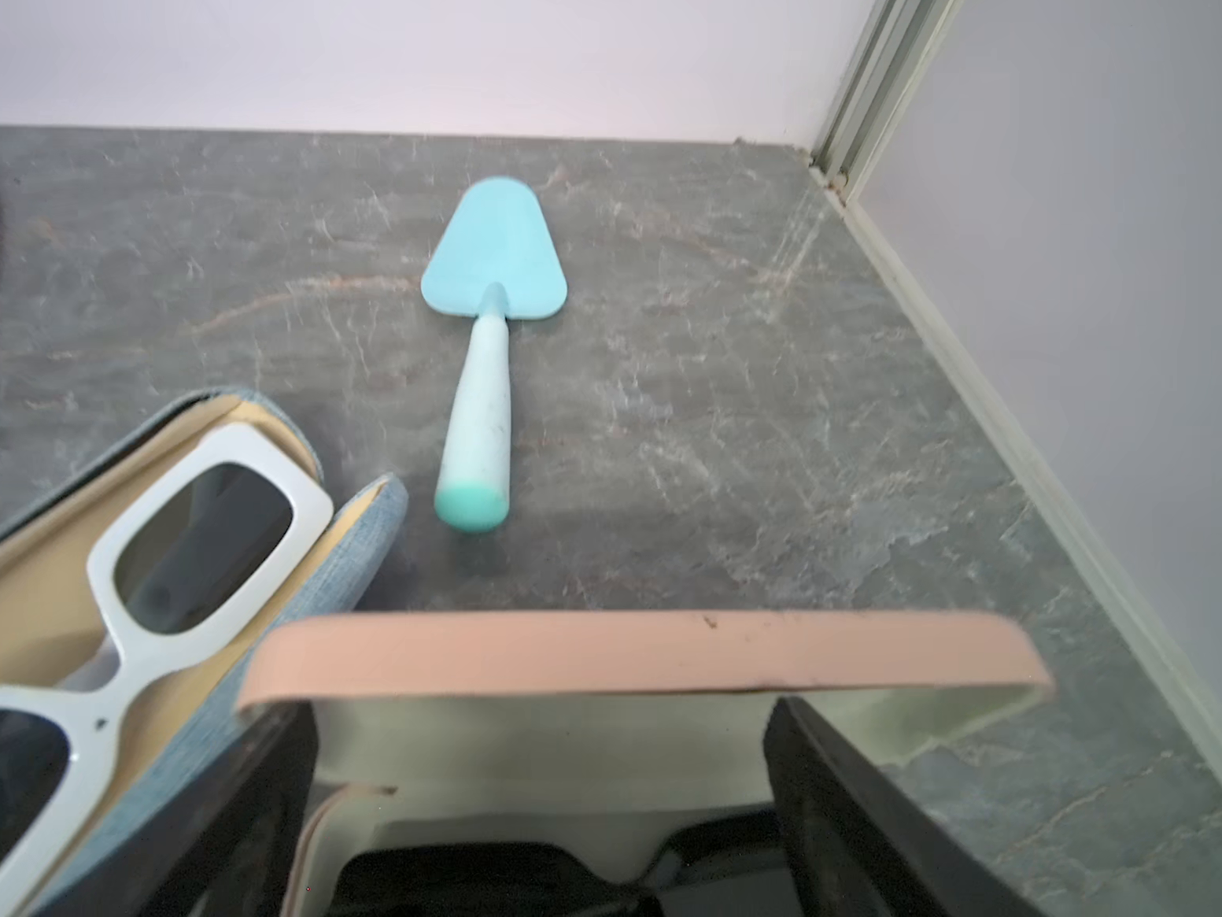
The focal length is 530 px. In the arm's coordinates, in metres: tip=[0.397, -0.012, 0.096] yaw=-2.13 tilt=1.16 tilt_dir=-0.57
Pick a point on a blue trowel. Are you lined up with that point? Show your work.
Blue trowel: pixel (480, 382)
Spot straight below the gripper: (526, 801)
Error right in the picture ≈ -0.021 m
Error up in the picture ≈ 0.130 m
Picture right, in the arm's axes = (cos(yaw), sin(yaw)) = (cos(-2.13), sin(-2.13)) = (-0.531, -0.848)
Picture up, in the arm's axes = (-sin(yaw), cos(yaw)) = (0.848, -0.531)
Move = error right · picture right + error up · picture up = -0.021 · (-0.531, -0.848) + 0.130 · (0.848, -0.531) = (0.121, -0.051) m
Target = tip + move = (0.397, -0.012) + (0.121, -0.051) = (0.518, -0.063) m
Length of the move = √(0.121² + (-0.051)²) = 0.131 m
Lined up (within 0.02 m)? 0.131 ≥ 0.02, so no
